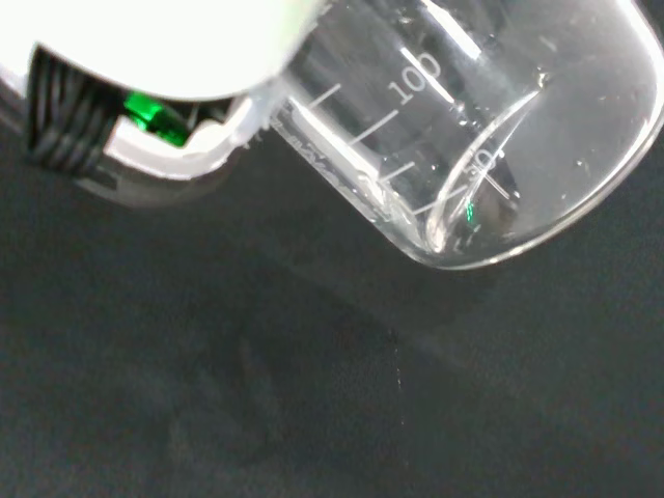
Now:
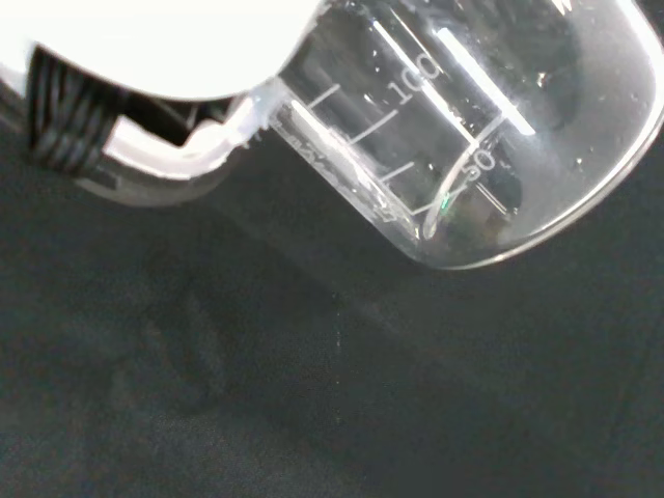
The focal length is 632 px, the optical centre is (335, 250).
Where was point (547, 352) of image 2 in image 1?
[631, 377]
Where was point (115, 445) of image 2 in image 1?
out of view
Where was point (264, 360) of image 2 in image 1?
[322, 403]
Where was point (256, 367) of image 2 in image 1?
[315, 411]
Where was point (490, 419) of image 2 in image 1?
[576, 455]
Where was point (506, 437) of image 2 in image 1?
[597, 474]
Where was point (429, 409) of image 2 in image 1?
[505, 447]
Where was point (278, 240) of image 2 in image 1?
[326, 277]
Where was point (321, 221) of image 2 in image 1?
[368, 255]
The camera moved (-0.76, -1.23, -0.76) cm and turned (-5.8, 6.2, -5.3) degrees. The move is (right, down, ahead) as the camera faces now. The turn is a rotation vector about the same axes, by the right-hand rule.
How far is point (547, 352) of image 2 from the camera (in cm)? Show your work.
Same point in image 1: (631, 377)
Lens distortion: small
With the camera's turn undone = (631, 377) rotated by (5.8, -6.2, 5.3) degrees = (538, 330)
Shift in y = 330 - 352 = -22 px
Pixels from centre = 330 - 250 = 80 px
Depth = (focal length * move down - pixels from centre * move ahead) / shift = (632 * (-1.23) - 80 * (-0.76)) / (-22) = (-777.36 - (-60.8)) / (-22) = -716.56 / (-22) = 32.6 cm
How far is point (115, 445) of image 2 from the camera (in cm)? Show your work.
Same point in image 1: out of view, so can't triangulate
Depth ≈ 23.1 cm
